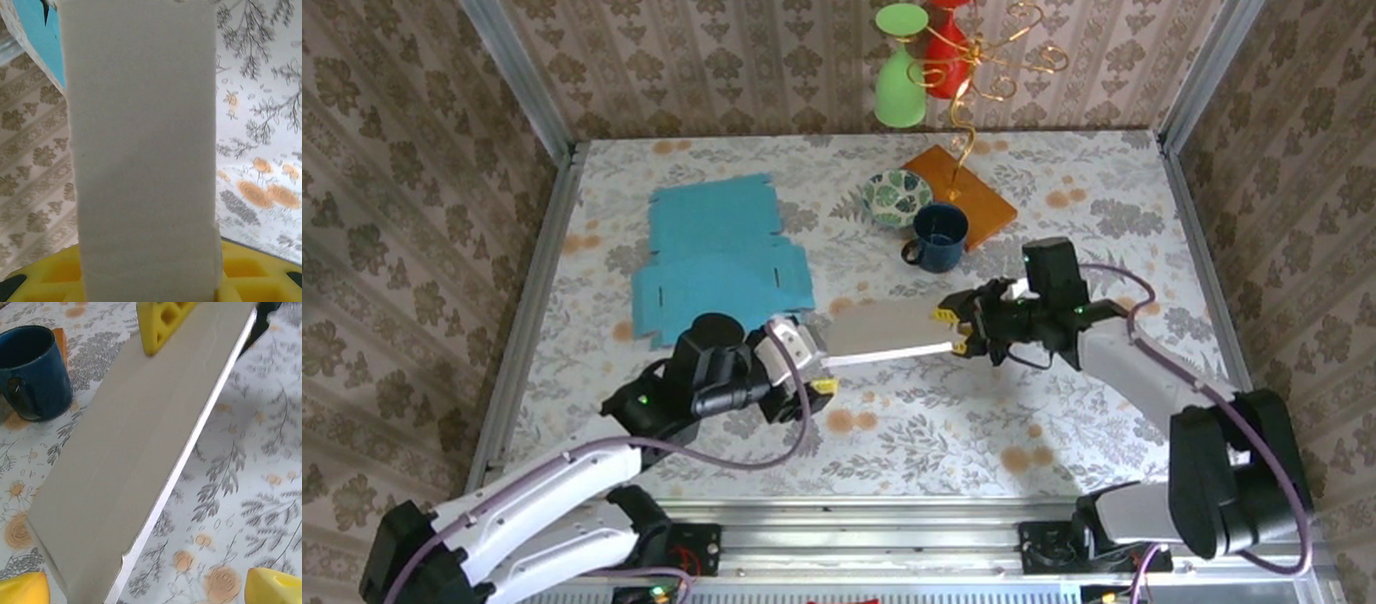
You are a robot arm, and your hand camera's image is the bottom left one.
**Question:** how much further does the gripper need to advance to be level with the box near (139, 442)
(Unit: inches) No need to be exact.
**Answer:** 3 inches.

